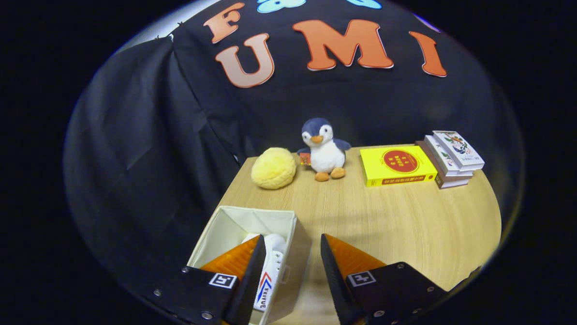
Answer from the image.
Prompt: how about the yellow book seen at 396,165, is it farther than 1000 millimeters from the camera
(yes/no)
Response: No

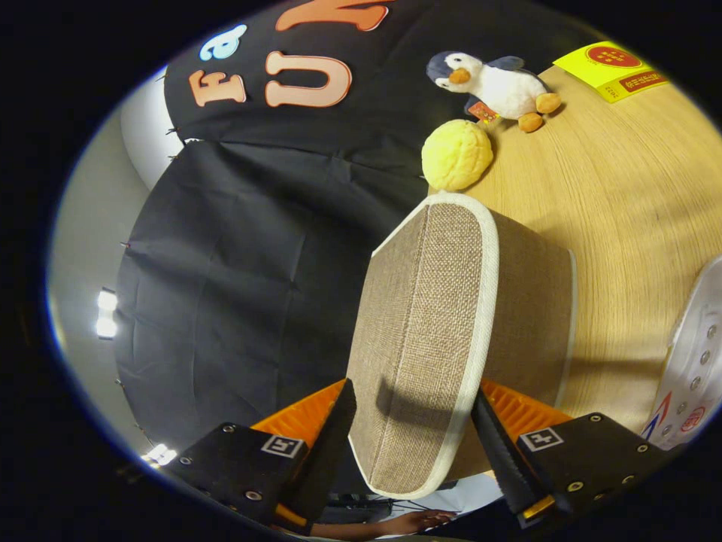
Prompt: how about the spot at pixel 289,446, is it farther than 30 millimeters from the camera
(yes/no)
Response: Yes

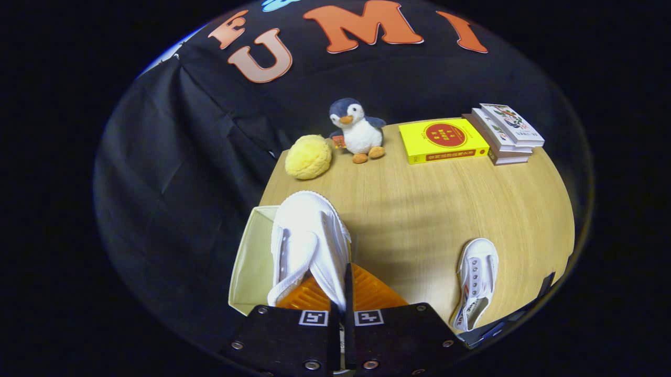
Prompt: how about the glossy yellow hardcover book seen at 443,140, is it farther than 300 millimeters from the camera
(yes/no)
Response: Yes

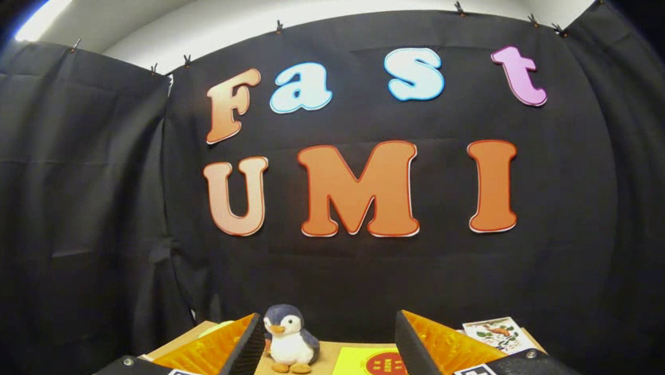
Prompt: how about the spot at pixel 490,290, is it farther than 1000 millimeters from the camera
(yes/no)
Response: No

